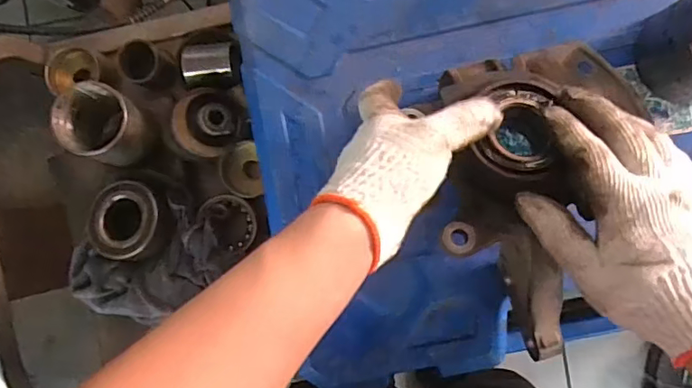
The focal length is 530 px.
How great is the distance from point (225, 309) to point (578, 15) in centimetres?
40.1

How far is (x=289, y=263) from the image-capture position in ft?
0.92

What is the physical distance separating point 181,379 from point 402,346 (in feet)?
0.85

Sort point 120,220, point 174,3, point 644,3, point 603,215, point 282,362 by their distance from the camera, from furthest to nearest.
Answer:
1. point 174,3
2. point 120,220
3. point 644,3
4. point 603,215
5. point 282,362

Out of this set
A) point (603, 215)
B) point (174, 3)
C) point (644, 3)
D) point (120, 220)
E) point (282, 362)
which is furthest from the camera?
point (174, 3)

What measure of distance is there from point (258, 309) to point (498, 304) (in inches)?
10.50

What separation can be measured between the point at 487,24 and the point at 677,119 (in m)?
0.19

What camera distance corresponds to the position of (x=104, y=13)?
124.9 centimetres

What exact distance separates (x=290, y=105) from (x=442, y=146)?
0.20 m

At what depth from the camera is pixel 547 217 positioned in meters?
0.33

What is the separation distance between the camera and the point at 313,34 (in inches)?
19.12

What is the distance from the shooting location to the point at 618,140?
0.33 meters

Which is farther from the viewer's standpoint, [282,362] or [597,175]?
[597,175]

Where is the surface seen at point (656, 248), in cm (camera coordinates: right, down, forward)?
(17.3, 3.0, 29.2)

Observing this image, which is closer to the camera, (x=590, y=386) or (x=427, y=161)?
(x=427, y=161)

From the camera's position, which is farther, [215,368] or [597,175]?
[597,175]

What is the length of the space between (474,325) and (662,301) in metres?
0.19

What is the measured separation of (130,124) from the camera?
521mm

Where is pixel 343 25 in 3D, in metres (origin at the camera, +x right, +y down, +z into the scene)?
(-0.002, -0.154, 0.485)

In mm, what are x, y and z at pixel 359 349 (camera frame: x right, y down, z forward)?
(12, 138, 472)

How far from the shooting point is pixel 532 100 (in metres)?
0.38

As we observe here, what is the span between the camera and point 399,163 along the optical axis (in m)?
0.30

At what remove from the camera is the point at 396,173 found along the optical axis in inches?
11.95
